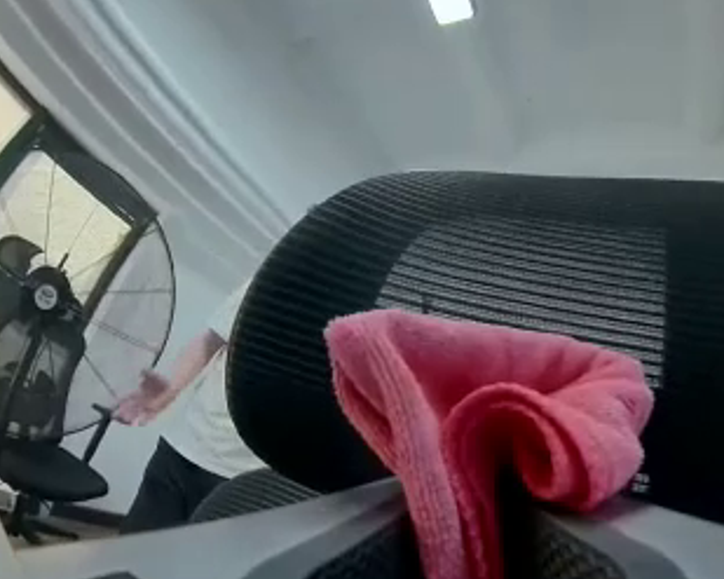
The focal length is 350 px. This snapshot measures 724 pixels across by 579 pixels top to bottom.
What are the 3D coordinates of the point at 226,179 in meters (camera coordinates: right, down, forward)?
(-0.797, -0.623, 2.063)

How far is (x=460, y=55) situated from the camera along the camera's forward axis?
1.94 meters

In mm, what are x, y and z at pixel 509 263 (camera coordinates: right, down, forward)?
(61, -11, 138)

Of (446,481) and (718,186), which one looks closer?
(446,481)

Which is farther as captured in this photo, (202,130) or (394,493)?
(202,130)

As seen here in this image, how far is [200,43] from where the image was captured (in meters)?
1.99

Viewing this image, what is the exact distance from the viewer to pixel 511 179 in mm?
159

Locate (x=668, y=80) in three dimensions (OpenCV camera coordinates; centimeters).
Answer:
(186.2, -143.8, 153.0)

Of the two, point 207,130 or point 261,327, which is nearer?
point 261,327

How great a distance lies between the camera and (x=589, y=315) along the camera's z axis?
0.12 meters

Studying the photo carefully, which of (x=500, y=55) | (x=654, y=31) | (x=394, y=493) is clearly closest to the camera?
(x=394, y=493)

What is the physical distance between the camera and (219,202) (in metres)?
2.27

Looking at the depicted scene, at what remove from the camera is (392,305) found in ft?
0.45

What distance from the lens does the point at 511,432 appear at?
8.0 cm

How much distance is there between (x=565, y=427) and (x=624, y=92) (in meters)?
2.75

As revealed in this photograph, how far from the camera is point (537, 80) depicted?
2036 mm

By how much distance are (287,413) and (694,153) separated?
2.69 m

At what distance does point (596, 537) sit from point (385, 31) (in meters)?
2.76

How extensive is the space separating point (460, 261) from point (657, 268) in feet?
0.29

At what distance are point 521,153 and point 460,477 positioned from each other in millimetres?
2776

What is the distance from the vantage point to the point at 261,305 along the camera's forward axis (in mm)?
139

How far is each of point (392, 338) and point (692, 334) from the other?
121 mm

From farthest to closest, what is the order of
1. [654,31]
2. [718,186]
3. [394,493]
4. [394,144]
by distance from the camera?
[394,144] > [654,31] > [718,186] > [394,493]
